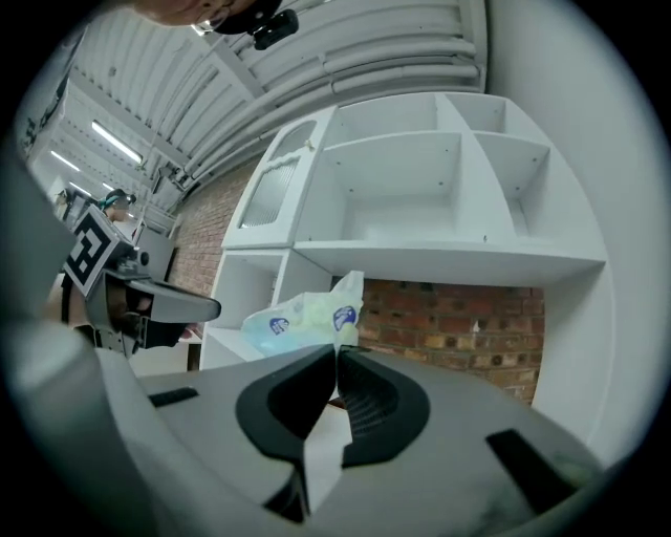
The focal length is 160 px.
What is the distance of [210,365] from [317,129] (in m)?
0.847

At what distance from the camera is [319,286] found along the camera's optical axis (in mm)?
442

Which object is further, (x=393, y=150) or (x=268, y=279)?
(x=268, y=279)

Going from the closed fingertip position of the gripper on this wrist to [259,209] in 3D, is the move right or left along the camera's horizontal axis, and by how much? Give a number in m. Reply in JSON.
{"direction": "left", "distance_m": 0.217}

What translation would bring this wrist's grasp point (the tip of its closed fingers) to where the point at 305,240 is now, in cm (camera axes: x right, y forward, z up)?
(-6.7, 26.1, 11.6)

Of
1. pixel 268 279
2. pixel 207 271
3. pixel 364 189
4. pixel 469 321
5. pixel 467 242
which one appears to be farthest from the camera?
pixel 207 271

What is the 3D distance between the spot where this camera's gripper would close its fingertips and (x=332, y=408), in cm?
49.5

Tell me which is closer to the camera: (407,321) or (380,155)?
(380,155)

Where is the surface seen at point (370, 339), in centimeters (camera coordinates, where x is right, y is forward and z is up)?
(11.4, 49.8, -24.1)

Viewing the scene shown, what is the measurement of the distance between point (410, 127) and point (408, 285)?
63.9cm

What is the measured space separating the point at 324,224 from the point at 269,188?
0.206 meters

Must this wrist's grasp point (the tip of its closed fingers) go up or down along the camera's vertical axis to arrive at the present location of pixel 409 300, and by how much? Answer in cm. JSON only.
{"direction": "down", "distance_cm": 5.6}

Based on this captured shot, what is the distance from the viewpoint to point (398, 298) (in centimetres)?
50.3

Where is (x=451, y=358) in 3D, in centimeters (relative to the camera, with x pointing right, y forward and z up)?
(35.4, 38.6, -28.1)

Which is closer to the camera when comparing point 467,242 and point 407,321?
point 467,242

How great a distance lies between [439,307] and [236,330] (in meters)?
0.657

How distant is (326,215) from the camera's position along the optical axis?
454mm

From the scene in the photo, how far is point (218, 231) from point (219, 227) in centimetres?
4.3

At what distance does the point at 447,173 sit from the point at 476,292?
383 mm

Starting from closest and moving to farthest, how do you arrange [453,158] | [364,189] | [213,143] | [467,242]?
1. [467,242]
2. [453,158]
3. [364,189]
4. [213,143]

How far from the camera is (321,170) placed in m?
0.409

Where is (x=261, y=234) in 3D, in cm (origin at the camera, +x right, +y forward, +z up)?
(-18.4, 36.2, 8.1)

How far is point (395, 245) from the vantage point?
9.72 inches

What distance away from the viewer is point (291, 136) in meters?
0.519

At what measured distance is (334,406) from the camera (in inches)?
16.10

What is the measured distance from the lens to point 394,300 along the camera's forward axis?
1.661ft

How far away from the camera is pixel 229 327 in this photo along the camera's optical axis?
443 mm
